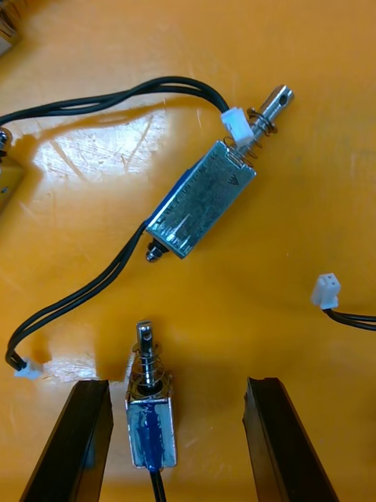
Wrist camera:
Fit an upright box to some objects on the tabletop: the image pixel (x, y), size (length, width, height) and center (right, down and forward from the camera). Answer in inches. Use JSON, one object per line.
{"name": "small metal solenoid", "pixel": [206, 190], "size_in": [2.3, 0.6, 0.6], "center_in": [0.3, -0.8, 3.3]}

